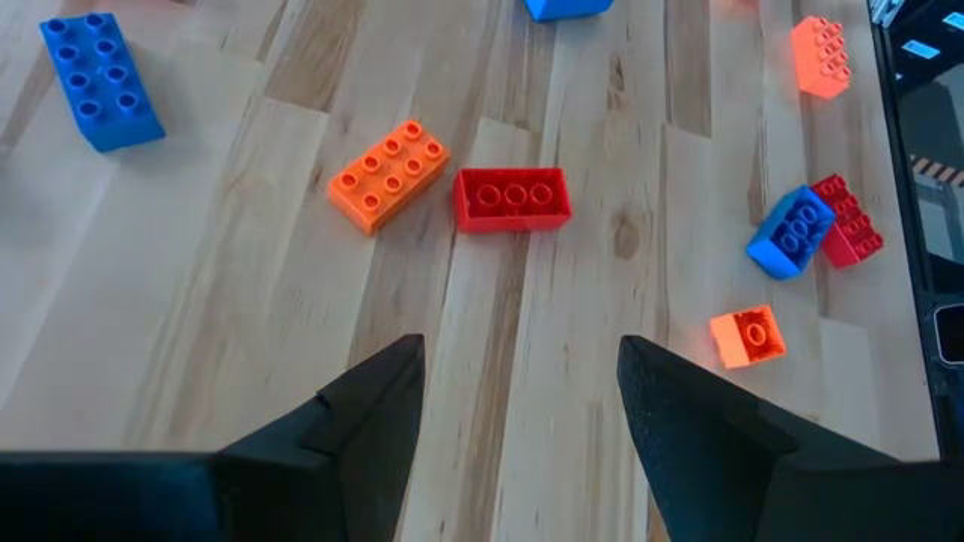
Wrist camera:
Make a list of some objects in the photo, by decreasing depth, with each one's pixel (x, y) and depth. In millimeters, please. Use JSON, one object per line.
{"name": "orange toy brick", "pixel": [818, 44], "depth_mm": 403}
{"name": "red toy brick", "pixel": [851, 240], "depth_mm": 347}
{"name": "blue toy brick", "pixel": [793, 232], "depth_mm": 330}
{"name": "orange toy brick", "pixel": [743, 339], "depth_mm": 297}
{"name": "red toy brick", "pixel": [485, 200], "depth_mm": 281}
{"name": "orange toy brick", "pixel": [380, 182], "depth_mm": 262}
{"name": "blue toy brick", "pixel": [109, 101], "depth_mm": 235}

